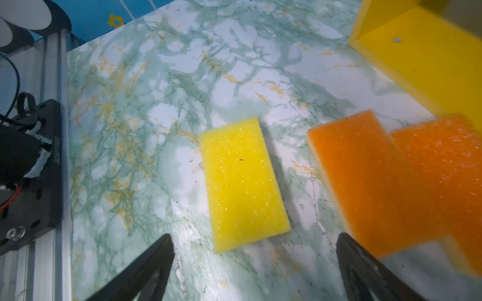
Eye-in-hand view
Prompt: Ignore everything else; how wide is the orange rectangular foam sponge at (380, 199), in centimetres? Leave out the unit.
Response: 7.5

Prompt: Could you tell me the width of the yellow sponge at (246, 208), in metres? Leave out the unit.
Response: 0.069

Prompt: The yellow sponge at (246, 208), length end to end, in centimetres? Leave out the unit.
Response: 11.6

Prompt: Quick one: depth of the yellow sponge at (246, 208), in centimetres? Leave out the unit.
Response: 16.0

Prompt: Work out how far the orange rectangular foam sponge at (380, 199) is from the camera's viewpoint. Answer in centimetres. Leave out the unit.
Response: 14.9

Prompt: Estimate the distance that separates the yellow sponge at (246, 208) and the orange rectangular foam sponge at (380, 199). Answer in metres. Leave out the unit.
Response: 0.119

